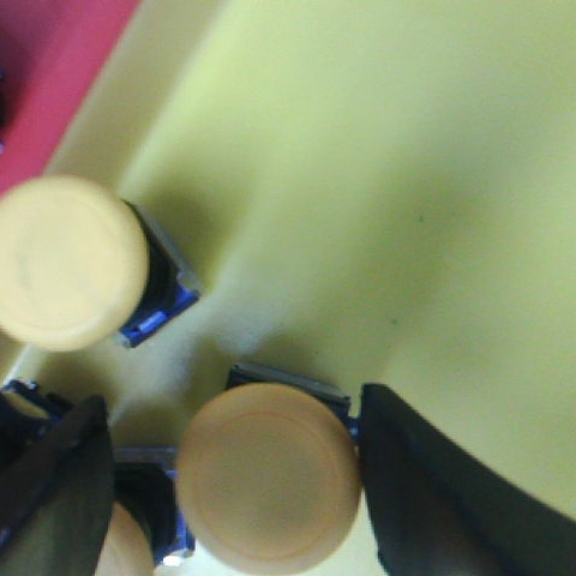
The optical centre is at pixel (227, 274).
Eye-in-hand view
Q1. If the gripper's fingertips are the origin and the axes are the camera's (x right, y down, z forward), what are the yellow button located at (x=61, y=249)'s coordinates in inches?
A1. (-1.5, -1.5, 0.4)

